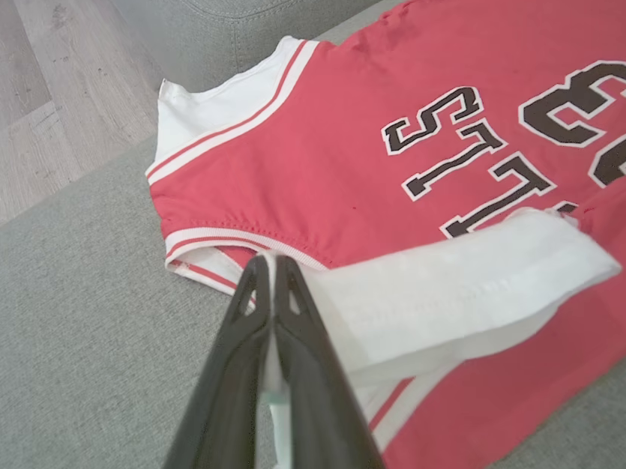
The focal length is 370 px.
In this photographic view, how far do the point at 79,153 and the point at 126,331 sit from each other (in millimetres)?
750

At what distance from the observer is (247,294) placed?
8.8cm

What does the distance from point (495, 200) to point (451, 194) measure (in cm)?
2.1

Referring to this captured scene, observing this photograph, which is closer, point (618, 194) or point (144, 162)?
point (618, 194)

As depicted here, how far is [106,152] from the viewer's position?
0.758 m

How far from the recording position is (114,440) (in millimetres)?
168

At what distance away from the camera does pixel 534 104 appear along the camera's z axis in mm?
222

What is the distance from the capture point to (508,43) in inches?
9.91

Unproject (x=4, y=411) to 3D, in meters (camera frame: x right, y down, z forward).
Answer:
(-0.175, 0.101, 0.182)

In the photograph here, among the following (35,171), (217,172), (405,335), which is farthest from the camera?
(35,171)

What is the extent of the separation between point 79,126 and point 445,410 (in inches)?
37.24

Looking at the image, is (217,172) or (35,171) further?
(35,171)

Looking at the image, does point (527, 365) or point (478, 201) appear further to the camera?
point (478, 201)

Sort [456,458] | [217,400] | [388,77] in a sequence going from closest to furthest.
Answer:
[217,400] < [456,458] < [388,77]

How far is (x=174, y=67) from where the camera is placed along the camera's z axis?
508mm

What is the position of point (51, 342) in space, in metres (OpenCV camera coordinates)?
(-0.154, 0.064, 0.197)

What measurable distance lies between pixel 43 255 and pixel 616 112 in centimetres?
35.9

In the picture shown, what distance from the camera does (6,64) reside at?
3.124 ft

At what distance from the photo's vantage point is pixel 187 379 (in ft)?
0.580

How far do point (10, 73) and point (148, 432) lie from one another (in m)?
1.222

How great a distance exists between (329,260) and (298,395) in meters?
0.124

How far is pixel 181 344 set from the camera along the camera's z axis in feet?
0.608

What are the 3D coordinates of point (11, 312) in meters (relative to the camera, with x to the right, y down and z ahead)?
(-0.195, 0.050, 0.212)
